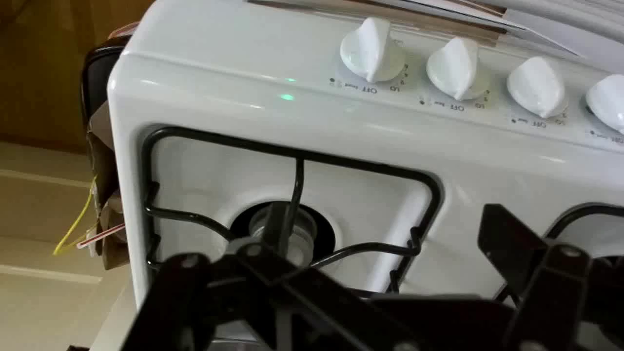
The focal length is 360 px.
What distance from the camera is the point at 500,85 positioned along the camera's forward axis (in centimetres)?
29.8

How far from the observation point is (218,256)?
0.332 m

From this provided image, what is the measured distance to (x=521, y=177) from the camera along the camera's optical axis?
27.3 centimetres

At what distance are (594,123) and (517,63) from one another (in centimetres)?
7.9

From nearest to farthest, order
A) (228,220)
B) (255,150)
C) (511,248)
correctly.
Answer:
(511,248) → (255,150) → (228,220)

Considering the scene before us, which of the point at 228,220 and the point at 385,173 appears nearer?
the point at 385,173

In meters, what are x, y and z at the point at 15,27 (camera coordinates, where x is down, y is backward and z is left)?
(-0.496, -1.184, 0.988)

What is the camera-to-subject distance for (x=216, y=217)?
31.4cm

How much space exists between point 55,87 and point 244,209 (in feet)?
4.502

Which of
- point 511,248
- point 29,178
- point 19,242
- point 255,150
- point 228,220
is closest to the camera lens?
point 511,248

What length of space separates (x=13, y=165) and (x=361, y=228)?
4.807ft

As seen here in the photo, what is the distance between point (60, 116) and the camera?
1.362 metres

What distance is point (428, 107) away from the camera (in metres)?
0.275

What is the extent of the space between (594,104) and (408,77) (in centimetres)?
15.7

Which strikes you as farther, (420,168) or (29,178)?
(29,178)

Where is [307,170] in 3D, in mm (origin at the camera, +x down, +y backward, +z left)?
(-5, -283, 6)

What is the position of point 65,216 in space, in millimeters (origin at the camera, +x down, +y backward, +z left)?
(128, -1169, 814)

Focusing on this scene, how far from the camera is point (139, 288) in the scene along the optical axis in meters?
0.334

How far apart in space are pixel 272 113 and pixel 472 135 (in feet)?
0.491

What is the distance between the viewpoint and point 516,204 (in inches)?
11.32

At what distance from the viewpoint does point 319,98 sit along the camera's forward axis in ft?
0.854

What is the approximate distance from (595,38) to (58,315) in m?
1.205

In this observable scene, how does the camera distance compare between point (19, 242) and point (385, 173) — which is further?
point (19, 242)
